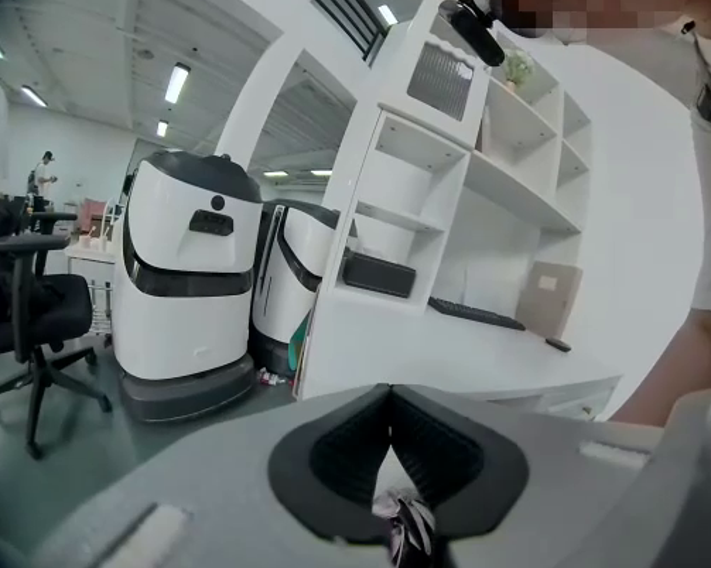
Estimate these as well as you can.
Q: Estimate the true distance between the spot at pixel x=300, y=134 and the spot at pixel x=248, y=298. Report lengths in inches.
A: 133.4 inches.
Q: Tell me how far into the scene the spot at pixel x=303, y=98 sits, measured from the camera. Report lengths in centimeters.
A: 206.9 centimeters.
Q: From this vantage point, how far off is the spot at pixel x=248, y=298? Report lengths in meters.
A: 0.937 meters.
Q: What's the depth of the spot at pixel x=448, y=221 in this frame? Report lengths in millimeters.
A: 552 millimeters.
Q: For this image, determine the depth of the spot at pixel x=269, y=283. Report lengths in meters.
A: 1.217 meters.
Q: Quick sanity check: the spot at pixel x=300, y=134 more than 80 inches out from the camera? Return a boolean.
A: True
